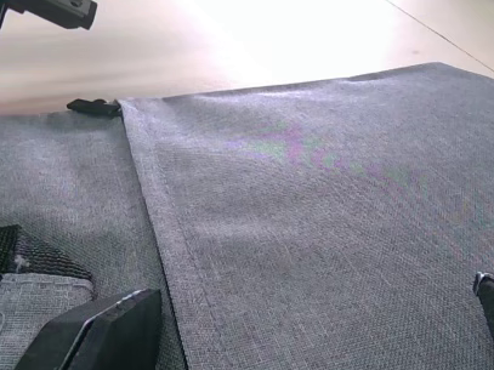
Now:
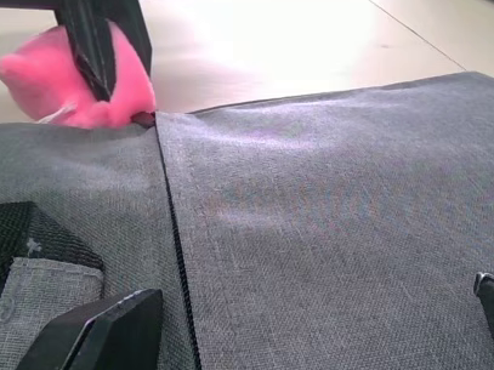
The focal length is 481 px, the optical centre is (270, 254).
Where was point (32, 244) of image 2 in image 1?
moved
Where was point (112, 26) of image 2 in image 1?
moved
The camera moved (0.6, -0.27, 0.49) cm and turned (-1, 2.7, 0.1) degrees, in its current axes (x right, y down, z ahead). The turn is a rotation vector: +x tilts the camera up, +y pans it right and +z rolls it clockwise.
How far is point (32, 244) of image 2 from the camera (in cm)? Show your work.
Same point in image 1: it moved, so can't triangulate
Depth ≈ 11.7 cm
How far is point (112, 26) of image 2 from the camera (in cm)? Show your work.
Same point in image 1: it moved, so can't triangulate
Depth ≈ 21.6 cm
